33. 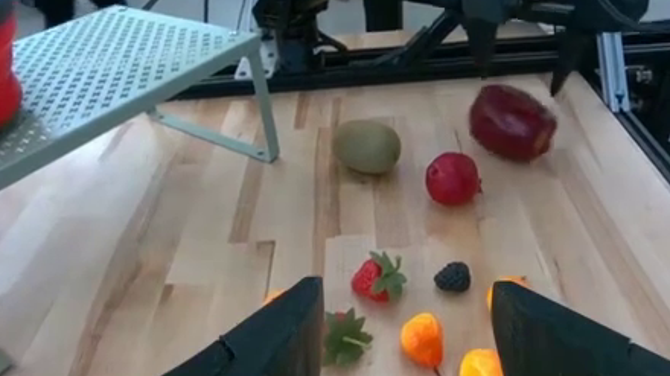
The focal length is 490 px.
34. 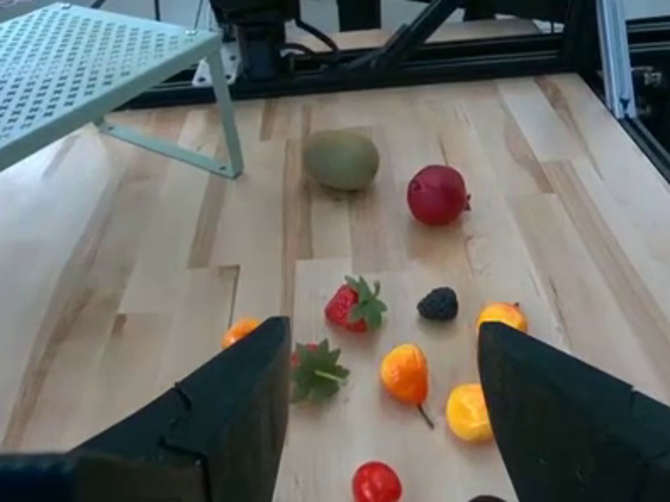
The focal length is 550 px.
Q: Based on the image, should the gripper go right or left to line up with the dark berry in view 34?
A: right
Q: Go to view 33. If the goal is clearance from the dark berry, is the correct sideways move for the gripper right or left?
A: left
